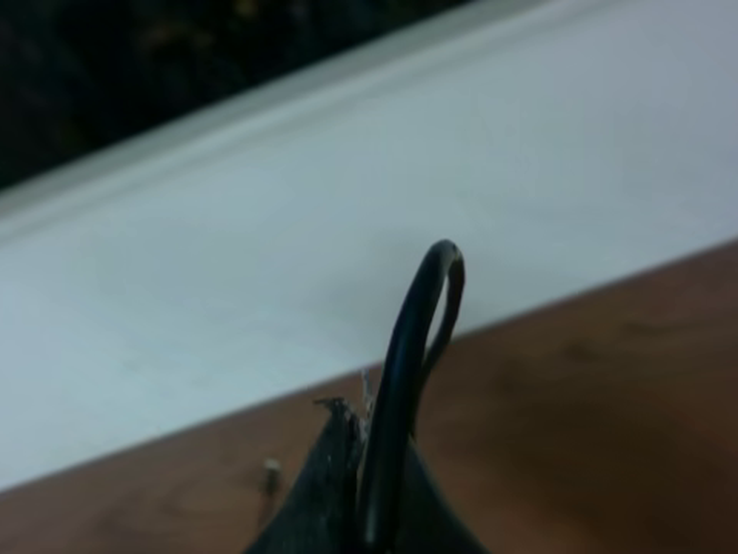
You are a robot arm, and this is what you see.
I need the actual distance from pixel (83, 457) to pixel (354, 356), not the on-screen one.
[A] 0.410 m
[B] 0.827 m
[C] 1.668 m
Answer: [A] 0.410 m
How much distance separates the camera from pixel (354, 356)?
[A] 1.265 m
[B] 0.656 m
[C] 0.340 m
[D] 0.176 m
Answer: [B] 0.656 m
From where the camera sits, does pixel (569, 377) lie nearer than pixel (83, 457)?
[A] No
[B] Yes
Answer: [B] Yes
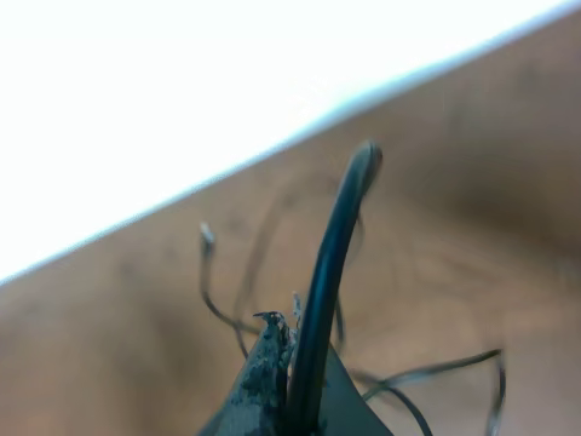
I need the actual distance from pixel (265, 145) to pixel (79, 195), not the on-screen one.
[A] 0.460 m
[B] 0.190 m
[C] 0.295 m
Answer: [C] 0.295 m
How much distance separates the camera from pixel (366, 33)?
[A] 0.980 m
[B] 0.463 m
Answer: [B] 0.463 m
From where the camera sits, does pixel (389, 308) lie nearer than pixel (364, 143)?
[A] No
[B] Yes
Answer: [B] Yes
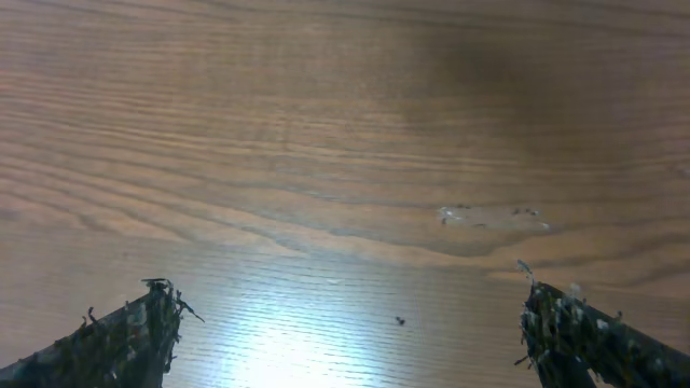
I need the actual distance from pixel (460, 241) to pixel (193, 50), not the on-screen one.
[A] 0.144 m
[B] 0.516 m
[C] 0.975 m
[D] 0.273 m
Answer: [D] 0.273 m
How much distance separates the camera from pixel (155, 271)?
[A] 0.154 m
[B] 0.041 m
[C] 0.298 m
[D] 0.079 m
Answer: [C] 0.298 m
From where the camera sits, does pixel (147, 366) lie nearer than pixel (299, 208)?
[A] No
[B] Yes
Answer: [B] Yes
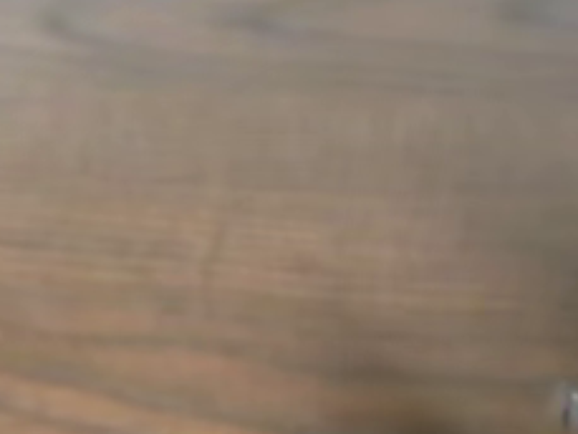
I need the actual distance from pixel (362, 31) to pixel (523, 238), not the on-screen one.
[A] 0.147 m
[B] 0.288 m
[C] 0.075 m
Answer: [A] 0.147 m
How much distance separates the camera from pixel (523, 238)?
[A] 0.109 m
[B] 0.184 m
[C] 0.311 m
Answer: [C] 0.311 m
